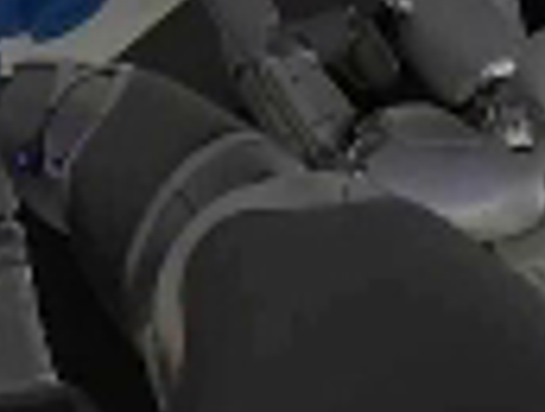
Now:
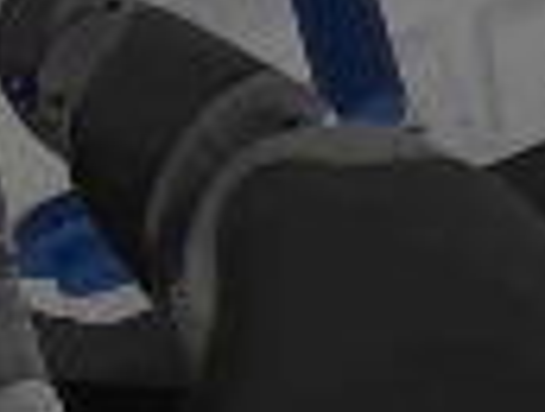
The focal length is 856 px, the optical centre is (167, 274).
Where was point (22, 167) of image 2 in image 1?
out of view
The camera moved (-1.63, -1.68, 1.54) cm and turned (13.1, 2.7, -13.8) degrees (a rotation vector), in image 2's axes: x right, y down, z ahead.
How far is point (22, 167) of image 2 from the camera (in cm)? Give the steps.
Same point in image 1: out of view, so can't triangulate
Depth by eye ~ 25.3 cm
